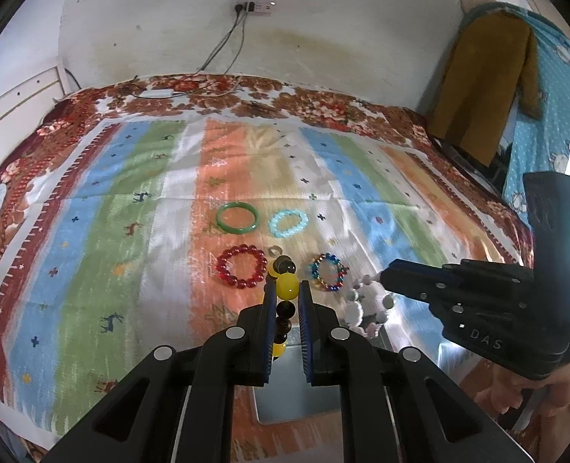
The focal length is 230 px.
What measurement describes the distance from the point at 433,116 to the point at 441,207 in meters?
0.75

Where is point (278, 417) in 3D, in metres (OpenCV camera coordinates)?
(-0.008, 0.193, 0.186)

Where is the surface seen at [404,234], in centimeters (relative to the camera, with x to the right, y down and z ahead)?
(26.3, 0.6, 46.9)

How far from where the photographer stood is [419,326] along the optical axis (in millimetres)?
299

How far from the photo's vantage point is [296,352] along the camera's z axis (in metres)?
0.24

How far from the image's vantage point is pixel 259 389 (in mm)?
207

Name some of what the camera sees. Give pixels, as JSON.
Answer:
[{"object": "pale bead bracelet", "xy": [353, 310]}]

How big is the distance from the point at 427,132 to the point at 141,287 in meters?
1.39

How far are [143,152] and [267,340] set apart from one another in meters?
0.57

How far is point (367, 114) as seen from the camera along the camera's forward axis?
100.2 cm

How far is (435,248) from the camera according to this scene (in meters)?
0.46

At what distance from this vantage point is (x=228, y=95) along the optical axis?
815 millimetres

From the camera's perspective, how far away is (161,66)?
75.4cm

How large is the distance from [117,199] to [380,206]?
1.848 ft

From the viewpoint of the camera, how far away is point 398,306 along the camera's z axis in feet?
1.06

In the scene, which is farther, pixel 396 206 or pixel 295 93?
pixel 295 93

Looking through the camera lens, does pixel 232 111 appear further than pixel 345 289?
Yes

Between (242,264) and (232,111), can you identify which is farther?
(232,111)
